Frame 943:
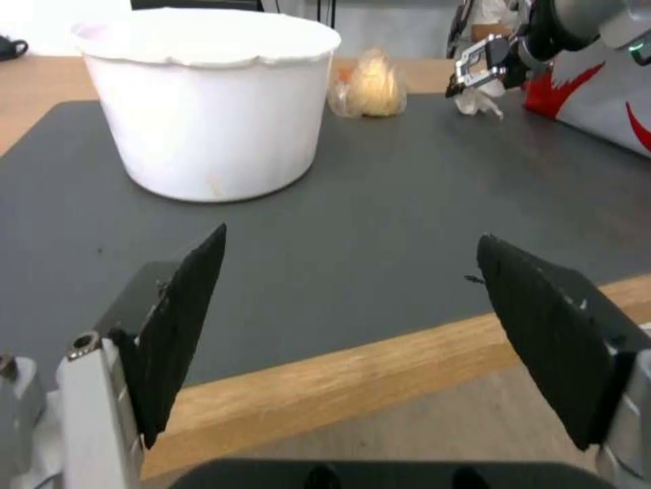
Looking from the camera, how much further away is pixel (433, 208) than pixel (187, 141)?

about 52 millimeters

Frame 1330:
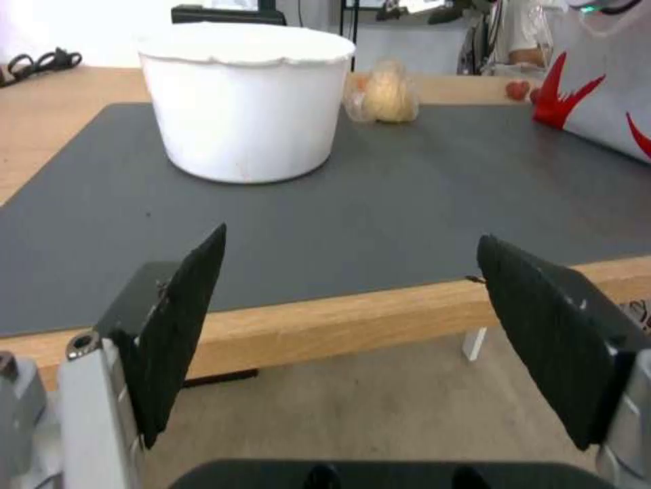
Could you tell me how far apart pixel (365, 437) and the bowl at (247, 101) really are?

about 879 millimeters

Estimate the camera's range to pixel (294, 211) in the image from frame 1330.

about 290 millimeters

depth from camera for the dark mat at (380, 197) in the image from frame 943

about 300 millimeters

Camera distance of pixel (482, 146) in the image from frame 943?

about 407 millimeters

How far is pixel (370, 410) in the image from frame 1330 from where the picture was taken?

about 1026 millimeters

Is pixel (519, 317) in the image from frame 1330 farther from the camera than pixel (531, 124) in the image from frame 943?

no

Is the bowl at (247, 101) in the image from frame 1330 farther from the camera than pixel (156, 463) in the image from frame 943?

yes

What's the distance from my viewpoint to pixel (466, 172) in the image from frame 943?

about 351 millimeters

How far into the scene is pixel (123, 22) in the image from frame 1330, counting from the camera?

about 678 millimeters

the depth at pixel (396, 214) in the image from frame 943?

about 283 millimeters

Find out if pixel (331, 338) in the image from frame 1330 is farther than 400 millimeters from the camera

no

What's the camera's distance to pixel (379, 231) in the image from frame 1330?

about 276 millimeters

